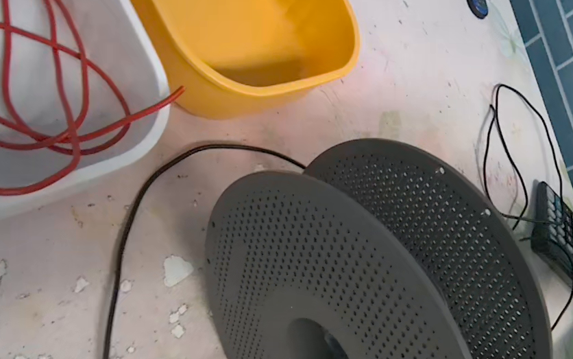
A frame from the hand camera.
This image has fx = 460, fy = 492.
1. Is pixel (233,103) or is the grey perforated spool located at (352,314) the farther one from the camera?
Pixel (233,103).
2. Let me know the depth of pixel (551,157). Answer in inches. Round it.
Depth: 26 inches.
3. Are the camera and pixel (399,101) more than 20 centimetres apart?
Yes.
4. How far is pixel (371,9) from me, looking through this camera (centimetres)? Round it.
I'd say 53 centimetres.
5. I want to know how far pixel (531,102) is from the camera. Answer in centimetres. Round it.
Estimated at 67 centimetres.
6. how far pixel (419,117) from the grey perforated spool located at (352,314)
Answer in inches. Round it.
I get 14 inches.
